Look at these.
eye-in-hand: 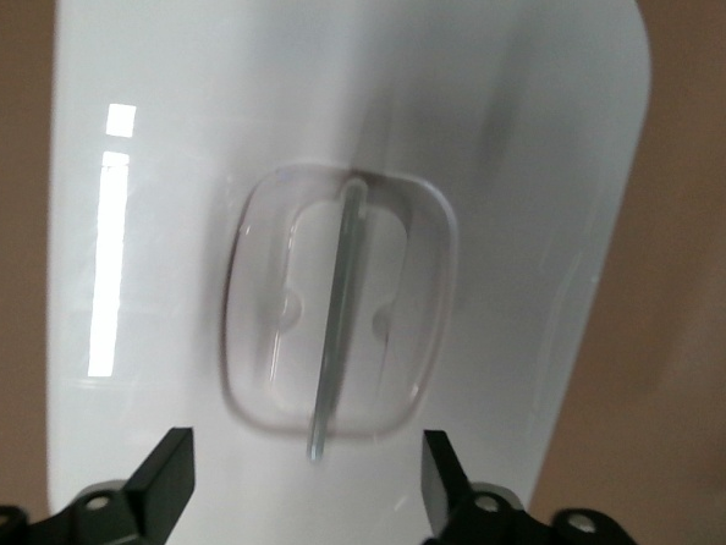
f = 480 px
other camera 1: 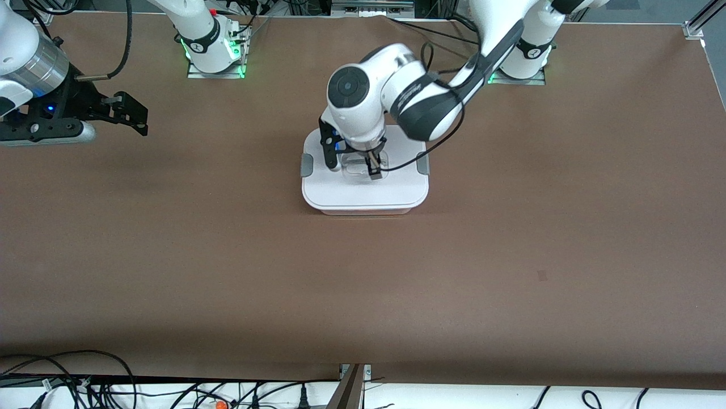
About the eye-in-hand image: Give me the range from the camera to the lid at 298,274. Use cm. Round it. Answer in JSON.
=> {"estimate_cm": 23}
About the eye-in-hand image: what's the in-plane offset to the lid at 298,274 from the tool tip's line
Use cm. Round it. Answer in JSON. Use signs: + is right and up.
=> {"right_cm": -1, "up_cm": 5}
